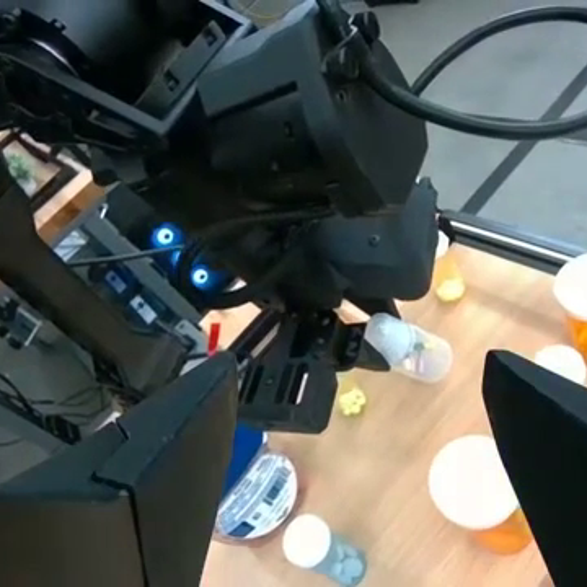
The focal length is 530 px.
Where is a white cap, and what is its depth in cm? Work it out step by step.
Location: (468, 483)
Edge pixels: (451, 441), (486, 529)
Size in the image = √((486 - 451)² + (529 - 441)²) = 95 px
Physical size ≈ 4.6 cm
Distance from the camera = focal length · physical size / size in the image = 530 · 4.6 / 95 = 25.7 cm
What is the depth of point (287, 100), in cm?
17.2
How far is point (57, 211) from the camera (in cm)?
139.9
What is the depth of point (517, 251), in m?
0.417
